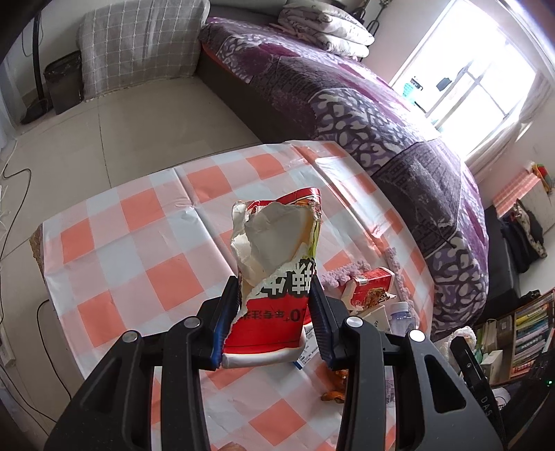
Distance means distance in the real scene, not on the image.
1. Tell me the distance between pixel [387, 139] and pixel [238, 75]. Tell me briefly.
Close to 0.633 m.
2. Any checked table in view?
Yes
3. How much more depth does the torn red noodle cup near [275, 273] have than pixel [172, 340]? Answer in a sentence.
It's 0.038 m farther away.
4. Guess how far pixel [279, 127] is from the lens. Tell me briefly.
0.695 m from the camera.
